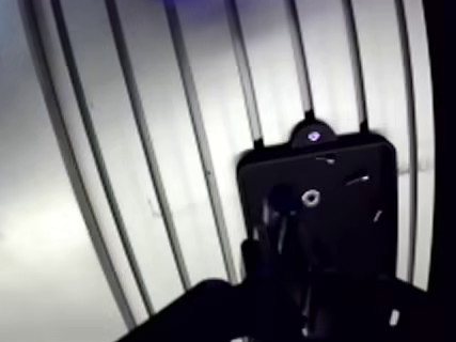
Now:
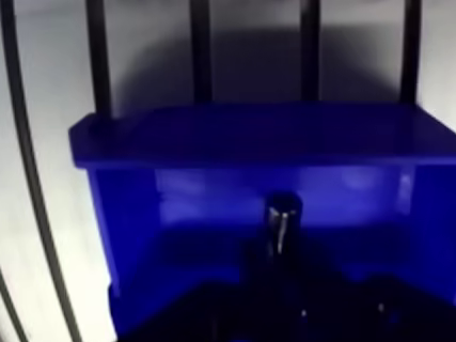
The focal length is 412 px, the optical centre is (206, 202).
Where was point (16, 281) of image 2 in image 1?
[83, 46]
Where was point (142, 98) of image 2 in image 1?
out of view
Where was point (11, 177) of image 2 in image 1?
out of view
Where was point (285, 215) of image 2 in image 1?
moved
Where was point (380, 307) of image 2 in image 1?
on the gripper
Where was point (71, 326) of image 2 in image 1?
[127, 79]
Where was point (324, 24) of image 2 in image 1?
out of view
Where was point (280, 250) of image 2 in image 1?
on the gripper
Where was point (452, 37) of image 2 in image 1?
out of view
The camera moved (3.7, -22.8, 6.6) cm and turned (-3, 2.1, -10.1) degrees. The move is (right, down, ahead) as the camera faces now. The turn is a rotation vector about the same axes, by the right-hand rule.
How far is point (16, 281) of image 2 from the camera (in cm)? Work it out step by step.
Same point in image 1: (83, 46)
Lens distortion: too large to triangulate
Estimated depth ≈ 25.7 cm
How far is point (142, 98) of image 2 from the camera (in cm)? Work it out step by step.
Same point in image 1: out of view, so can't triangulate
Estimated depth ≈ 19.3 cm
